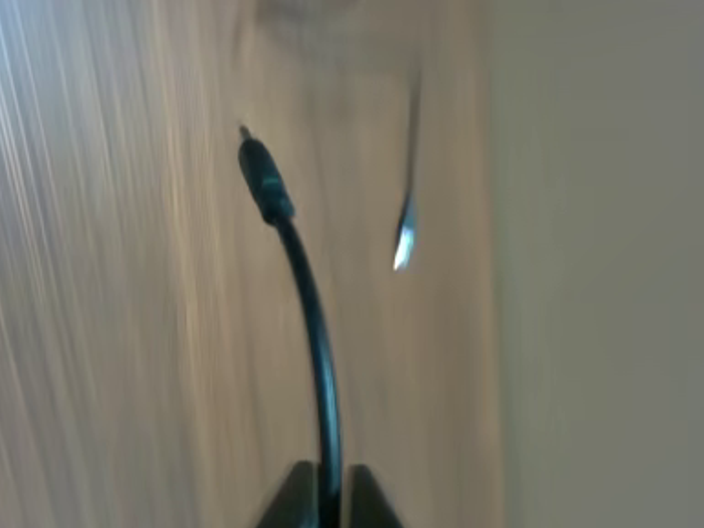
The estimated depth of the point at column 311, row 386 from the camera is 0.43 m.
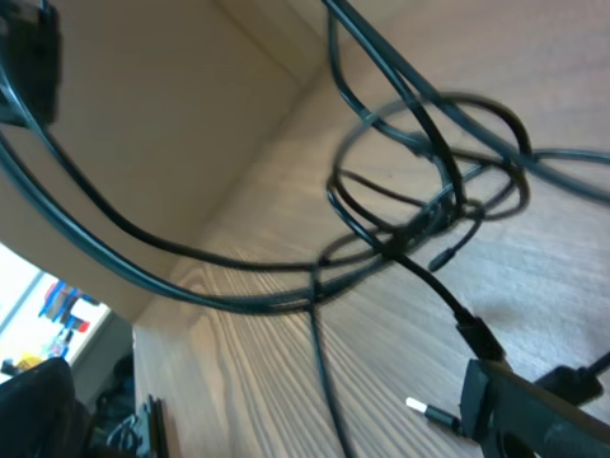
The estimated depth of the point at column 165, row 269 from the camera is 0.91 m.
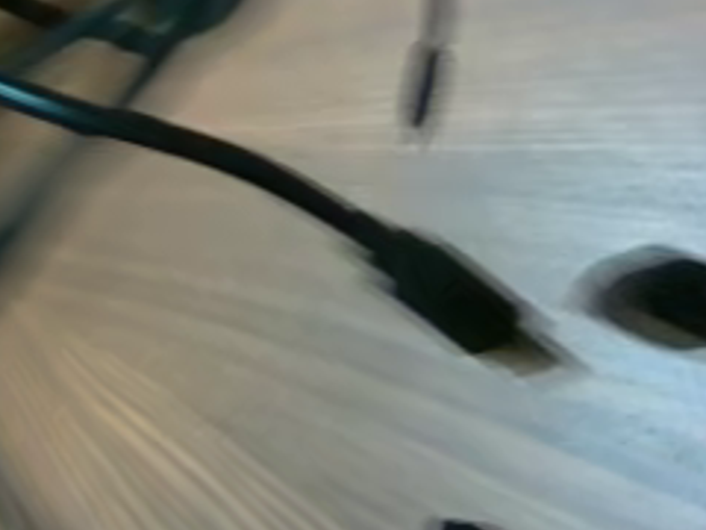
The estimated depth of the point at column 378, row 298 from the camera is 0.33 m.
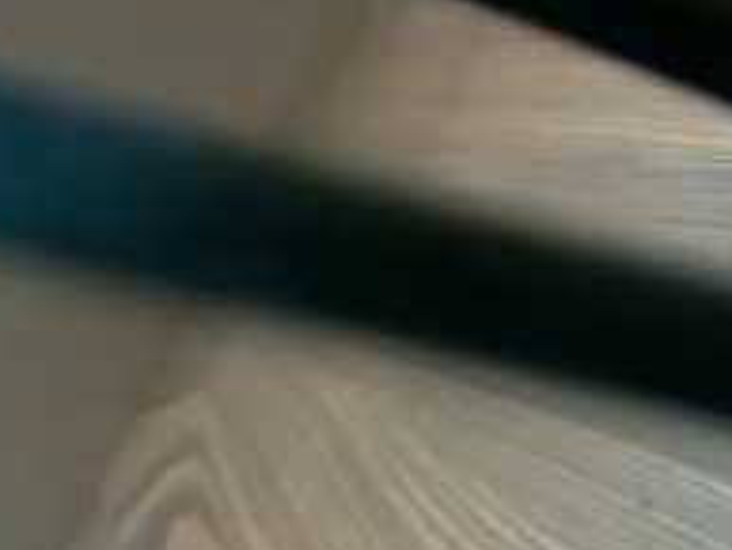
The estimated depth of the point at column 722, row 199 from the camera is 0.34 m.
